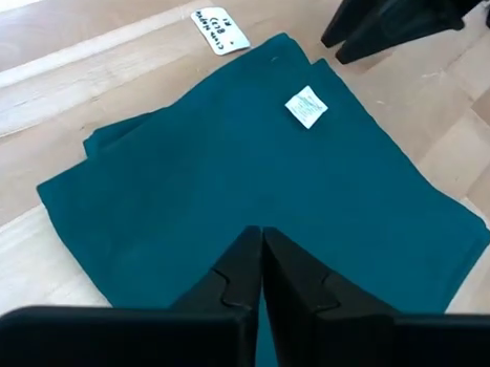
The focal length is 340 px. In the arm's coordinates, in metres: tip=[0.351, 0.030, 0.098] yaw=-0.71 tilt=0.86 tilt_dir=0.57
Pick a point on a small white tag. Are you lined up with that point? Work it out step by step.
Small white tag: pixel (306, 108)
Where the gripper would land if lowered vertically: (189, 290)
Gap right in the image: about 0.091 m
Gap up in the image: about 0.148 m
Image right, in the arm's axes = (cos(yaw), sin(yaw)) = (cos(-0.71), sin(-0.71)) = (0.758, -0.652)
Image up, in the arm's axes = (-sin(yaw), cos(yaw)) = (0.652, 0.758)
Move = gap right * image right + gap up * image up = 0.091 * (0.758, -0.652) + 0.148 * (0.652, 0.758) = (0.165, 0.053) m
Goal = tip + move = (0.351, 0.030) + (0.165, 0.053) = (0.516, 0.083) m
Distance to move = sqrt(0.165^2 + 0.053^2) = 0.173 m
Lined up (within 0.02 m)? 0.173 >= 0.02, so no
